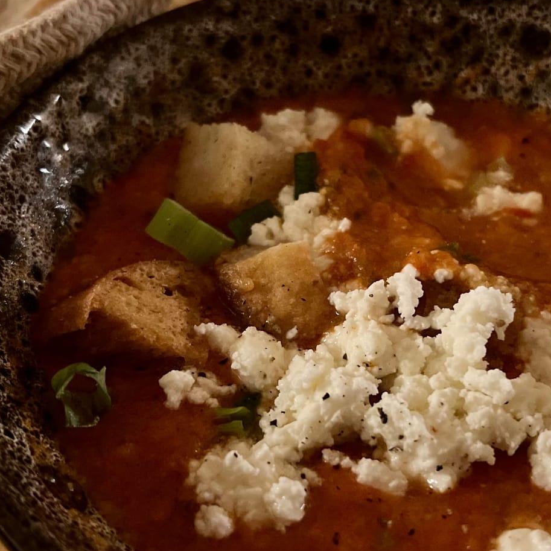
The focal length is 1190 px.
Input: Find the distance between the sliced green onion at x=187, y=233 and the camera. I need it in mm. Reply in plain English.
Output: Along the camera's viewing axis, the sliced green onion at x=187, y=233 is 229 mm out.
